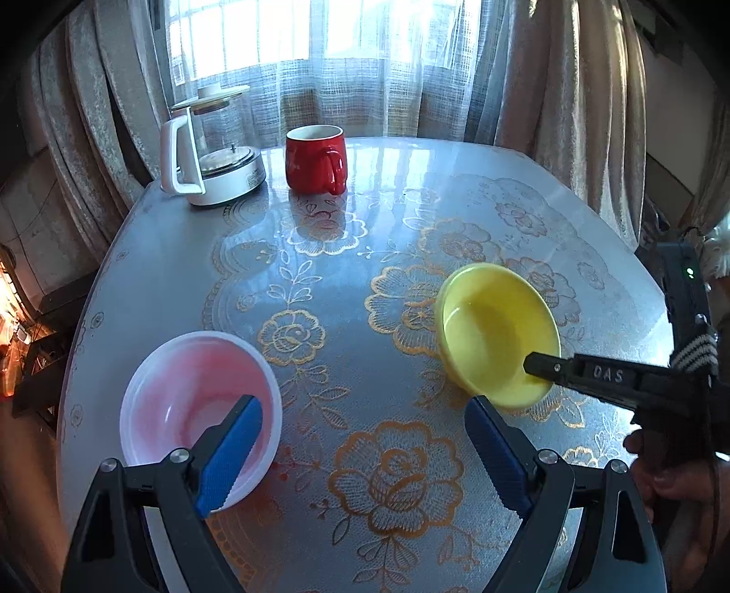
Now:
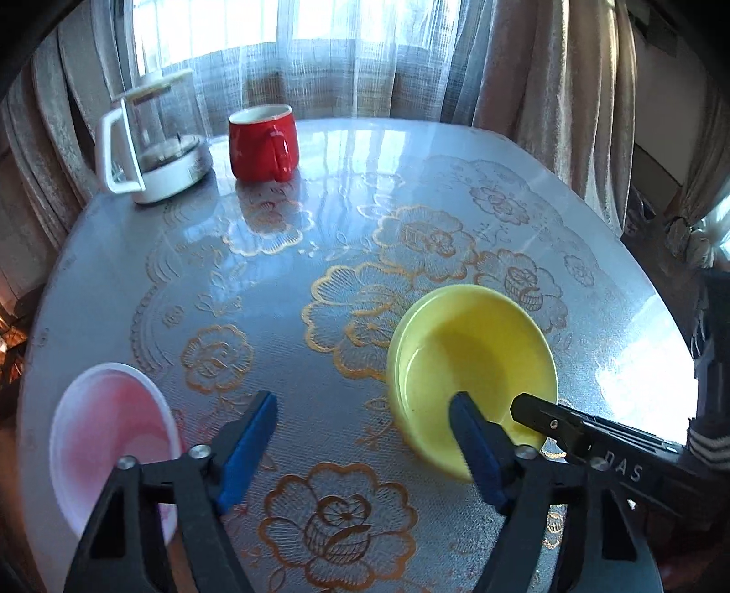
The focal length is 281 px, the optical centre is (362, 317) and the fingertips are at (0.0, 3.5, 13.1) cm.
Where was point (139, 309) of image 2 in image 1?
[209, 297]
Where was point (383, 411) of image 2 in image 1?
[435, 379]
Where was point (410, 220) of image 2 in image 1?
[447, 231]
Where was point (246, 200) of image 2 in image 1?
[302, 208]
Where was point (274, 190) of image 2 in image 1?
[328, 201]
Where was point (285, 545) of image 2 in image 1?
[352, 495]
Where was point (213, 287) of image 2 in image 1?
[283, 279]
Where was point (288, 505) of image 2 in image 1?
[357, 458]
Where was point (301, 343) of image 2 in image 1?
[365, 326]
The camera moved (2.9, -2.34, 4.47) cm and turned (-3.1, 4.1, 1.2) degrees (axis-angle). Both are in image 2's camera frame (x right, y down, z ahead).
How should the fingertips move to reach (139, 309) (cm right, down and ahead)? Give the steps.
Match in image 1: (209, 297)
Lens distortion: too large to triangulate
Depth by eye ≈ 19.1 cm
Right of the camera ≈ -19.8 cm
Down from the camera ≈ -0.7 cm
Offset = (right, down, depth) − fingertips = (-19.8, -0.7, 19.1) − (0.0, 3.5, 13.1) = (-19.8, -4.2, 6.0) cm
Between the fingers? no
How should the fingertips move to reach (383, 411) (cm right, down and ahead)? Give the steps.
Match in image 1: (435, 379)
Lens distortion: small
Corrected for the turn = (435, 379) rotated by (3.1, -4.1, -1.2) degrees = (414, 361)
Shift in y = 361 − 411 = -50 px
Pixels from centre = 361 − 317 = 44 px
Depth = (focal length × move down − pixels from centre × move ahead) / shift = (281 × (-2.34) − 44 × 4.47) / (-50) = (-657.54 − 196.68) / (-50) = -854.22 / (-50) = 17.1 cm
Right of the camera ≈ 1.4 cm
Down from the camera ≈ 5.9 cm
Offset = (right, down, depth) − fingertips = (1.4, 5.9, 17.1) − (0.0, 3.5, 13.1) = (1.4, 2.4, 4.0) cm
Between the fingers? no
